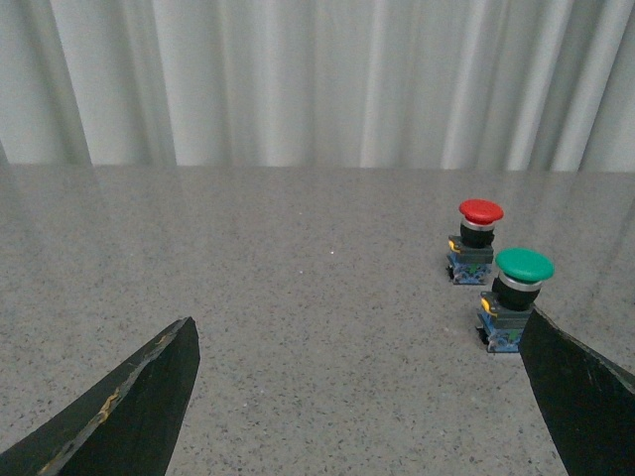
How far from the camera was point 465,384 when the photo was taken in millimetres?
276

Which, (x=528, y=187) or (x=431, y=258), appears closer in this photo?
(x=431, y=258)

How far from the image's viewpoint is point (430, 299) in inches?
14.18

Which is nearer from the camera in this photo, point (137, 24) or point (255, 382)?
point (255, 382)

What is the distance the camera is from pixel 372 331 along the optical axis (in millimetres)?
322

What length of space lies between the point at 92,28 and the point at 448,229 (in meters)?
0.59

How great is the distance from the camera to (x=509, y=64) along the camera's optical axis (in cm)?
62.3

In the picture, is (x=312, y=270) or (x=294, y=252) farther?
(x=294, y=252)

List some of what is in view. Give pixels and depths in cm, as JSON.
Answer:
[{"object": "red-capped button", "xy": [475, 240], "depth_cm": 36.0}, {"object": "green-capped button", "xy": [516, 297], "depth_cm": 27.7}]

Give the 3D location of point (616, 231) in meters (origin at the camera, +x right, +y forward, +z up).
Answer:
(0.367, 0.481, 0.015)

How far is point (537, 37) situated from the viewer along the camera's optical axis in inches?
23.32

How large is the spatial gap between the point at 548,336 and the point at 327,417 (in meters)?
0.19

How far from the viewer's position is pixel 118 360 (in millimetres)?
292

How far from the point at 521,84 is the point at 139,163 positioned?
2.164 ft

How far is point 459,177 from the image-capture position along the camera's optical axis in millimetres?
647

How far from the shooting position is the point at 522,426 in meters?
0.25

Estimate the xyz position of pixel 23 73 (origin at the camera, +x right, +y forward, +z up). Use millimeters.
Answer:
(-465, 621, 269)

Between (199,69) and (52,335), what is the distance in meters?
0.46
